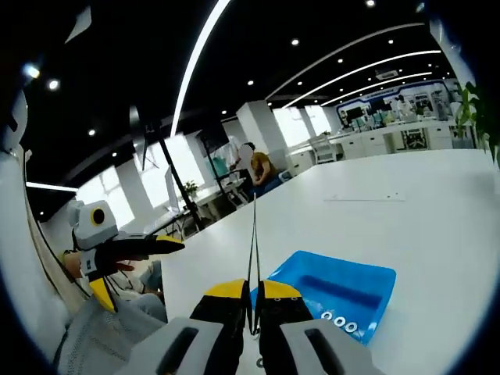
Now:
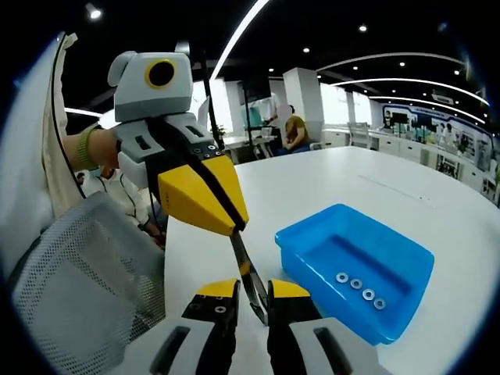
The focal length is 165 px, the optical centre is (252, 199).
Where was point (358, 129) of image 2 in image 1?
[319, 141]
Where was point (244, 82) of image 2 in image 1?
[203, 132]
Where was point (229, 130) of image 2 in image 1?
[200, 183]
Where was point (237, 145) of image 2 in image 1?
[212, 197]
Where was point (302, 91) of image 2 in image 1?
[258, 123]
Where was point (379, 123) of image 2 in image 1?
[337, 126]
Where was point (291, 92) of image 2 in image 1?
[248, 128]
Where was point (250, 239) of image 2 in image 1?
hidden
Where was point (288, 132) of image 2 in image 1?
[255, 169]
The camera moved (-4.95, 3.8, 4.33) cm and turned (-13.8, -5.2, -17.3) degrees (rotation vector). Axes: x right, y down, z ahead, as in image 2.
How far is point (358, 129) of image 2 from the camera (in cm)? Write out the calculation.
Match in image 1: (319, 141)
Lens distortion: too large to triangulate
Depth ≈ 220.1 cm
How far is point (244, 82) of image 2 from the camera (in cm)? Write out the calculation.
Match in image 1: (203, 132)
Lens distortion: too large to triangulate
Depth ≈ 161.1 cm
